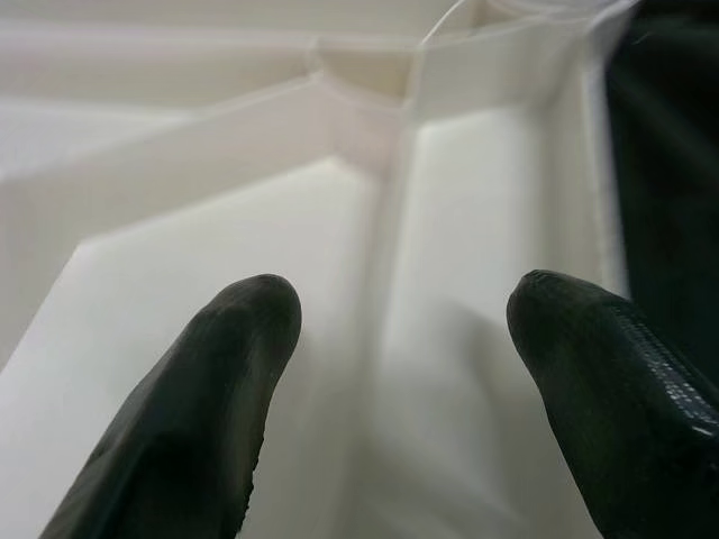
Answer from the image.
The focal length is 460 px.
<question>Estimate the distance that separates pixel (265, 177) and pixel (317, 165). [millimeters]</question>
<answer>approx. 19 mm</answer>
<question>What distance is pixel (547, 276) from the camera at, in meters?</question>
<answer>approx. 0.095 m</answer>
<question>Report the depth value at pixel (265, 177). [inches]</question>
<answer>approx. 6.4 in</answer>
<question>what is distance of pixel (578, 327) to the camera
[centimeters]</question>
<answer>approx. 7.2 cm</answer>
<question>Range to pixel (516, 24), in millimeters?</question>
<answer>approx. 151 mm</answer>
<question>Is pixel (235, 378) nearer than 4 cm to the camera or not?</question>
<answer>no</answer>
